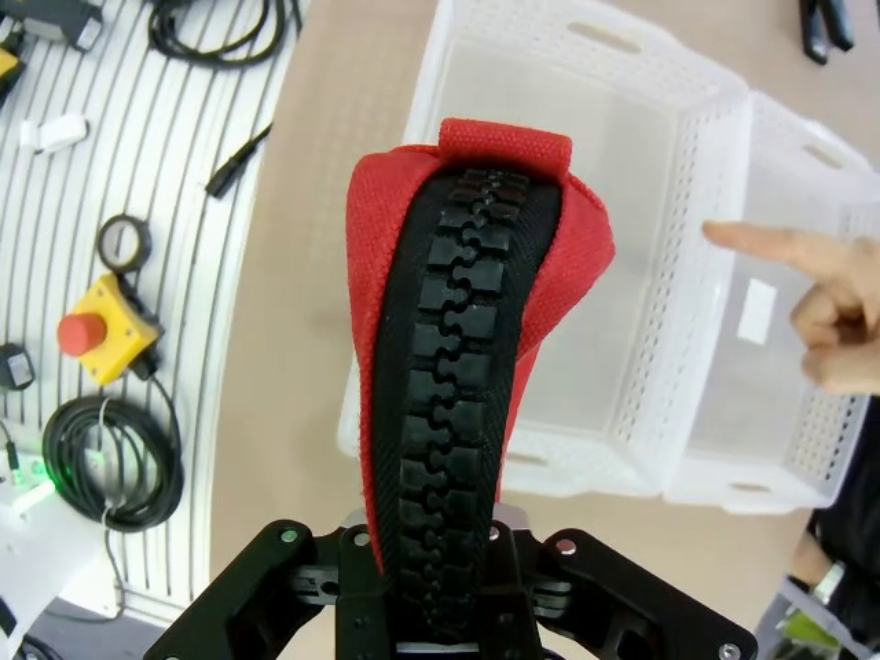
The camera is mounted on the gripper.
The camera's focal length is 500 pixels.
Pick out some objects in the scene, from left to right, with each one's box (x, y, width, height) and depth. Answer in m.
white plastic connector: [19, 114, 70, 40]; 0.371 m
coiled black cable: [43, 378, 141, 156]; 0.418 m
black tape roll: [96, 214, 55, 60]; 0.410 m
coiled black cable: [148, 0, 154, 69]; 0.383 m
white plastic basket: [406, 0, 345, 495]; 0.337 m
white plastic basket: [666, 94, 214, 419]; 0.391 m

